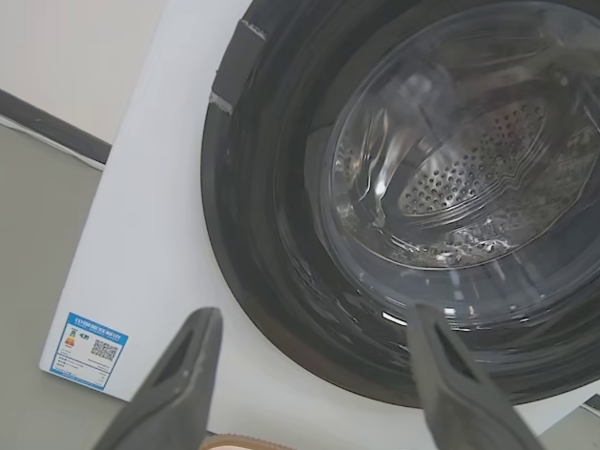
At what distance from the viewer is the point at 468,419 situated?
2.79 inches

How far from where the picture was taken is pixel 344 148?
414 mm

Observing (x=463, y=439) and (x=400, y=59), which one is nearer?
(x=463, y=439)

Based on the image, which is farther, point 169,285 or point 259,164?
point 169,285

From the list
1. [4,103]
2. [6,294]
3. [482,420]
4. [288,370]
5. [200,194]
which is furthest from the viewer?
[4,103]

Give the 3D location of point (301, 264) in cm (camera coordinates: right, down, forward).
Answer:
(0.1, 3.7, 43.5)

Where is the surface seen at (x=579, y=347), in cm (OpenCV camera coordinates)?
(28.0, 12.3, 44.6)

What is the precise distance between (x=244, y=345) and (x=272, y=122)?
254mm

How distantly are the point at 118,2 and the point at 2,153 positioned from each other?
349 millimetres

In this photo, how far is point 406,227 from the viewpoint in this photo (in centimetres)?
46.6

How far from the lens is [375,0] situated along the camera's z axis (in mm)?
329

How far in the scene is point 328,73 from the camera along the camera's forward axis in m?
0.360

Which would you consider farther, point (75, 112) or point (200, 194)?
point (75, 112)

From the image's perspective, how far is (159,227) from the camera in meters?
0.438

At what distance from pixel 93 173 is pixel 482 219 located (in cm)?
77.2

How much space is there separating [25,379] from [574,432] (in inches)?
44.24

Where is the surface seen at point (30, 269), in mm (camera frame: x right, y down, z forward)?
(-399, 65, 693)

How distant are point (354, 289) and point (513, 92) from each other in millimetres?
228

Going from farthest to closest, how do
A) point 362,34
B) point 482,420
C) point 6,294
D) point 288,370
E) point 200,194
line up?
point 6,294, point 288,370, point 200,194, point 362,34, point 482,420

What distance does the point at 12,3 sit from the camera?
89.2 centimetres

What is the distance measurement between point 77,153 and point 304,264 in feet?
2.387

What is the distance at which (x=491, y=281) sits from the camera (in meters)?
0.483

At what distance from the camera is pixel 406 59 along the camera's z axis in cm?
37.3
